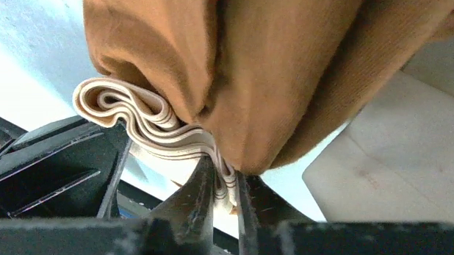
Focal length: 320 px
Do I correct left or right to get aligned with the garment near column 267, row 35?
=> right
